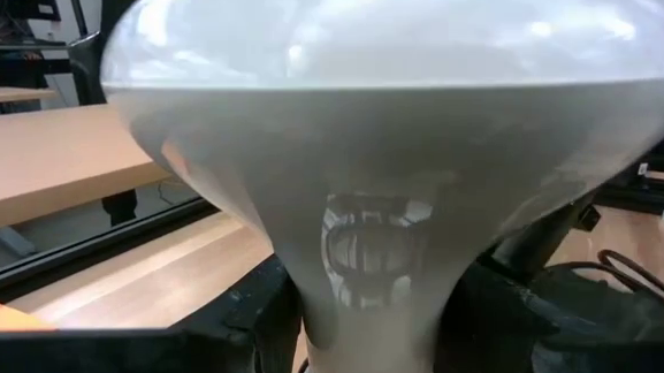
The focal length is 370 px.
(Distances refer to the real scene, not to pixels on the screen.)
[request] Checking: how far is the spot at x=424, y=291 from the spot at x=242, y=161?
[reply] 43 millimetres.
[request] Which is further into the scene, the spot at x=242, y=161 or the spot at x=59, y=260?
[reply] The spot at x=59, y=260.
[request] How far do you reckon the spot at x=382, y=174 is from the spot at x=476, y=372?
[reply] 48 millimetres.
